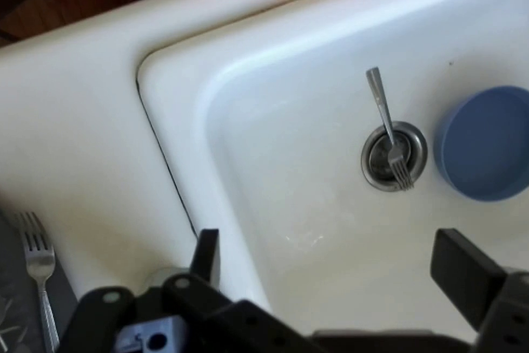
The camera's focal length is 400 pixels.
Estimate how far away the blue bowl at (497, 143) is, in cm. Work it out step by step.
Actual size ≈ 16.5 cm
Edges: (465, 100), (526, 187)
Apparent size = √((526 - 465)² + (187 - 100)²) = 106 px
Depth = focal length × actual size / apparent size = 400 × 16.5 / 106 = 62.3 cm
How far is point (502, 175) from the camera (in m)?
0.60
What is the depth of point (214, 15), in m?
0.37
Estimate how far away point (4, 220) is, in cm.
36.8
